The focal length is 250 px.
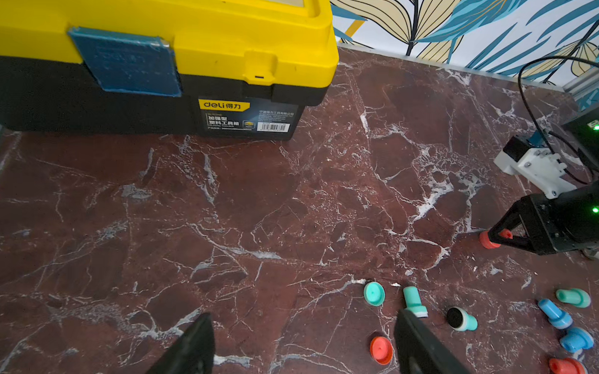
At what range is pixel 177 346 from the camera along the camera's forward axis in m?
0.077

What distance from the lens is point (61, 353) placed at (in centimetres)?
23.8

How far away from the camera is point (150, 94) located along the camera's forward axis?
0.233m

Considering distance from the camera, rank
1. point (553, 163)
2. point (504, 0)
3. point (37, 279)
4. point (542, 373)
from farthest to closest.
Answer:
point (504, 0)
point (542, 373)
point (553, 163)
point (37, 279)

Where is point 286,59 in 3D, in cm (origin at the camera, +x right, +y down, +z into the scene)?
(-1.1, -10.6, 21.8)

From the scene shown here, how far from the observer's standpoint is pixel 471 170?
44.7 centimetres

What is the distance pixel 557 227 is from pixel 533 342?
0.612 feet

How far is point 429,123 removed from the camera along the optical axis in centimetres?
46.4

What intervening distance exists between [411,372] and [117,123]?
34.7 cm

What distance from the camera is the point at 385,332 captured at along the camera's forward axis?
0.313 m

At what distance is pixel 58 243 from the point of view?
26.5 centimetres

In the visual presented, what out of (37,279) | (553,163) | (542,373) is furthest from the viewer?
(542,373)

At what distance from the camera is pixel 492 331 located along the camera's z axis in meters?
0.348

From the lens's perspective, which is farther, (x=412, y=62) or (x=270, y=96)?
(x=412, y=62)

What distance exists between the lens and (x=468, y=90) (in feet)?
1.741

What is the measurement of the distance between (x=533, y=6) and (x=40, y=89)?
777 mm

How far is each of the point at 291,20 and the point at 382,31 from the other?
378 millimetres

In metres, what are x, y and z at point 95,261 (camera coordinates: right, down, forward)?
(-0.213, 0.072, 0.267)

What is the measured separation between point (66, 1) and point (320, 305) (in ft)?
1.119

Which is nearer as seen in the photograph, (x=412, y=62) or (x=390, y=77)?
(x=390, y=77)

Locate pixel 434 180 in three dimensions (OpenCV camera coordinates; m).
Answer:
(0.231, -0.011, 0.418)

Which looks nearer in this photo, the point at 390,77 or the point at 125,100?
the point at 125,100

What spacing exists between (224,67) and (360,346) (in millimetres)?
321
